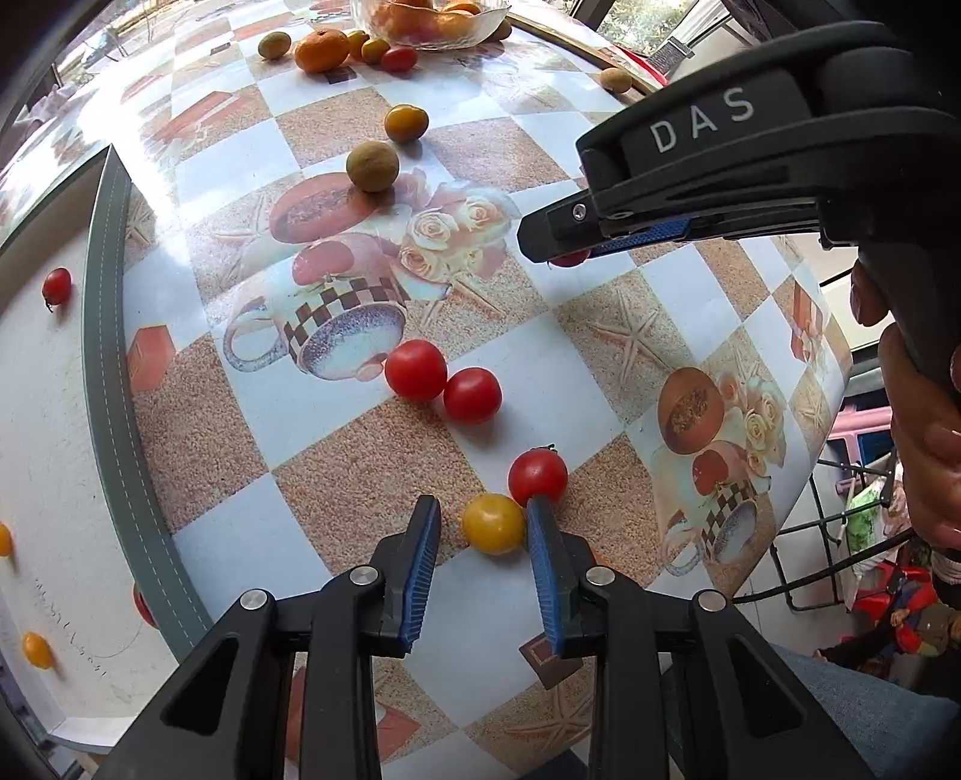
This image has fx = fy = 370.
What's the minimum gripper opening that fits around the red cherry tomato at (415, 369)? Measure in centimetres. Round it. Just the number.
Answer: 2
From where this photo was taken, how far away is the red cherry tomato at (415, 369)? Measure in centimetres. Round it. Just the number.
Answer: 12
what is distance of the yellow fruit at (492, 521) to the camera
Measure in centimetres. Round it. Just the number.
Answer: 12
